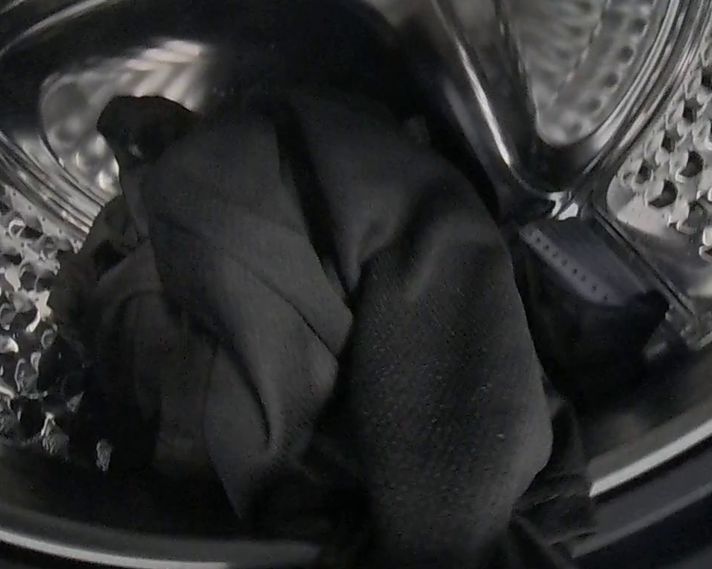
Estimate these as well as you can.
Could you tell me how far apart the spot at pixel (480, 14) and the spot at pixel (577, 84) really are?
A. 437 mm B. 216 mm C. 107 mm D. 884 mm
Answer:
C.
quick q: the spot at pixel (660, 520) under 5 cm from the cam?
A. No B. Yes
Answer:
A.
